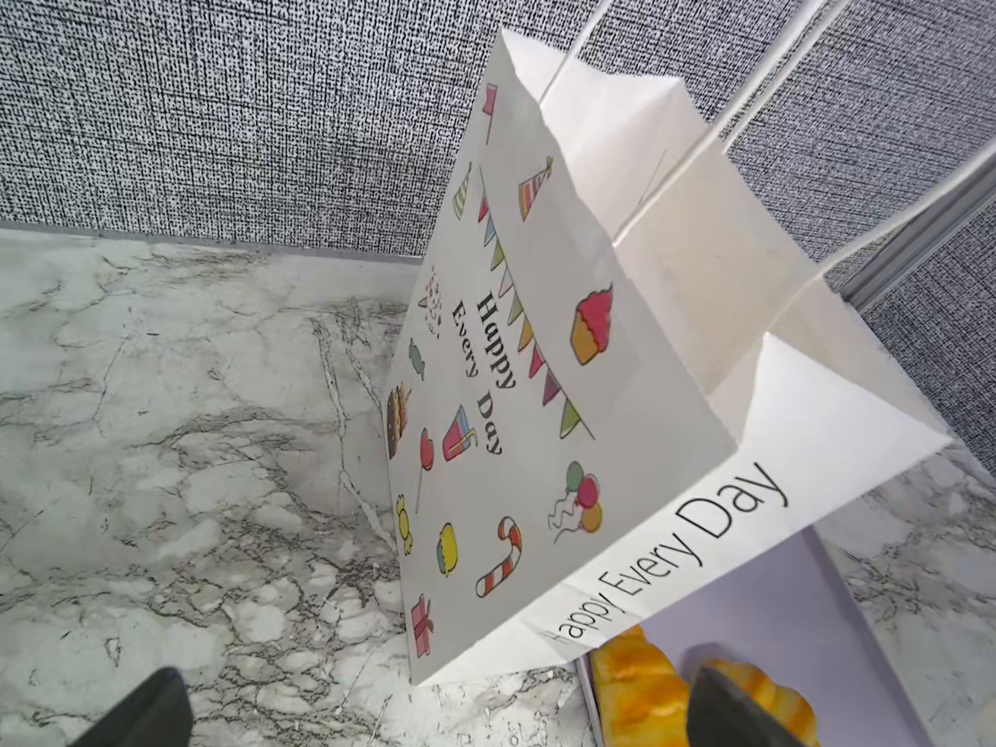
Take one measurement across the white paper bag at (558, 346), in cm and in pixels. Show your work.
True size: about 22.5 cm
Edge pixels: (454, 167), (699, 587)
Size in the image = sqrt((699 - 454)^2 + (587 - 167)^2) = 486 px
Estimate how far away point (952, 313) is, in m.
0.683
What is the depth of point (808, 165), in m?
0.606
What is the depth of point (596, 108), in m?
0.250
